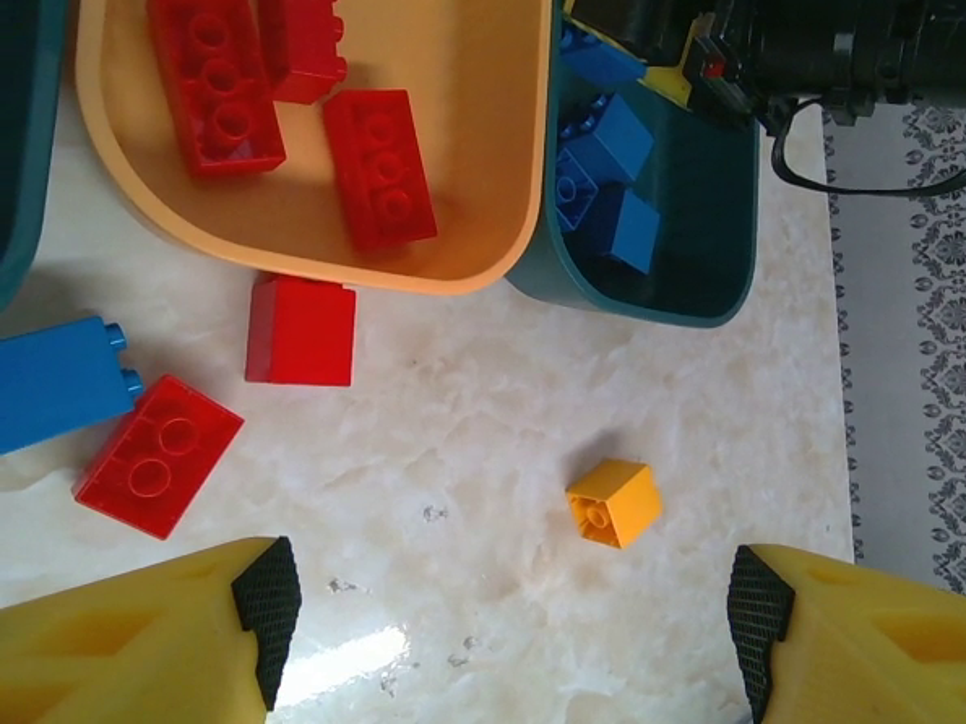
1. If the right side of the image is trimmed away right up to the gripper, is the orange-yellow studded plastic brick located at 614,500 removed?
yes
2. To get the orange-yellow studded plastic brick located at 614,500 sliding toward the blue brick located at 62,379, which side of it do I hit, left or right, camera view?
right
